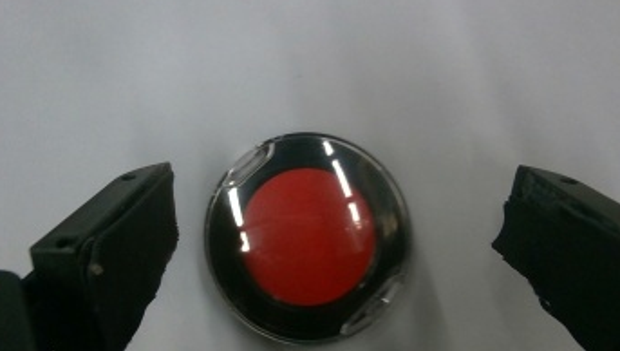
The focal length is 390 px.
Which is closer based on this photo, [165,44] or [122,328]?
[122,328]

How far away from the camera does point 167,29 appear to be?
13.4cm

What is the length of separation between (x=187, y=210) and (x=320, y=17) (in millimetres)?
82

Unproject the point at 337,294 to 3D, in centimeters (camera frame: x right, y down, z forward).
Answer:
(0.8, 3.5, 11.7)

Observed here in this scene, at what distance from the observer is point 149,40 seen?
0.132m

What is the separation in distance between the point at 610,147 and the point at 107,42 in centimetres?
18.0

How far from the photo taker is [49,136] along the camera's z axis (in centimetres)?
12.4

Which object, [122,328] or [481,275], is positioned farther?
[481,275]

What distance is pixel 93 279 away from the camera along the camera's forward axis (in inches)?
2.46

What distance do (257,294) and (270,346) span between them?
18 mm

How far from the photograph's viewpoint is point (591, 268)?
0.235ft

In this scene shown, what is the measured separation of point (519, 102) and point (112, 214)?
0.445ft

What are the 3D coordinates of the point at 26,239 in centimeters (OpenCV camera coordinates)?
(-8.7, 2.0, 11.8)

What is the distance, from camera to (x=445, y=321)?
4.98 inches

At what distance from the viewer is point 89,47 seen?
130mm

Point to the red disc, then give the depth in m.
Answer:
(310, 239), 0.118 m

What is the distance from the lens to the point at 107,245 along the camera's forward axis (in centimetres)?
6.7

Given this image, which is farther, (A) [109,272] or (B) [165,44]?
(B) [165,44]
